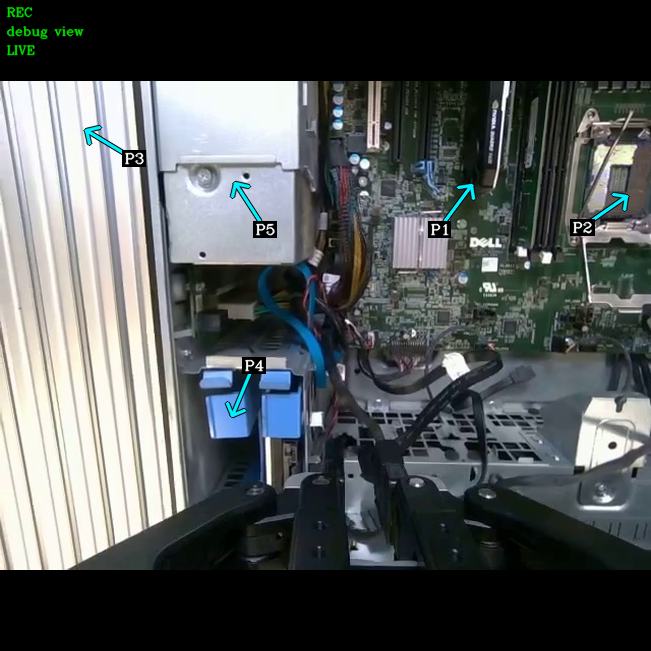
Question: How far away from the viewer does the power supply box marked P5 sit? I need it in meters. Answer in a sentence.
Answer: Relative to the camera, the power supply box marked P5 sits at a depth of 0.188 meters.

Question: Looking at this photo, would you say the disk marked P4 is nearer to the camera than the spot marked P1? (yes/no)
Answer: Yes.

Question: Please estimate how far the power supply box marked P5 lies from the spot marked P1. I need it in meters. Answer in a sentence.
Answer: The distance from the power supply box marked P5 to the spot marked P1 is 0.172 meters.

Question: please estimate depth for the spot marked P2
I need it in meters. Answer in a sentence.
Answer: The distance from the camera to the spot marked P2 is 0.315 meters.

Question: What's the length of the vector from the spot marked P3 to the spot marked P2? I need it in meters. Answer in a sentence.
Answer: The Euclidean distance from the spot marked P3 to the spot marked P2 measures 0.449 meters.

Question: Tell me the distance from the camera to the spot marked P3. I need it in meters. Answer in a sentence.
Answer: Seen from the camera, the spot marked P3 lies at a depth of 0.342 meters.

